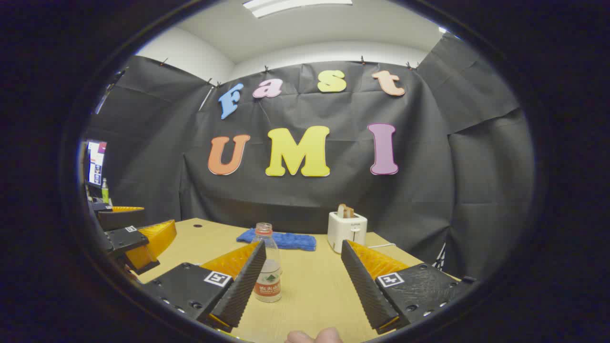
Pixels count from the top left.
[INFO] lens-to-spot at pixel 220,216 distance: 0.839 m.
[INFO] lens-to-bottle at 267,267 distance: 0.214 m.
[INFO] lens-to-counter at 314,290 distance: 0.290 m.
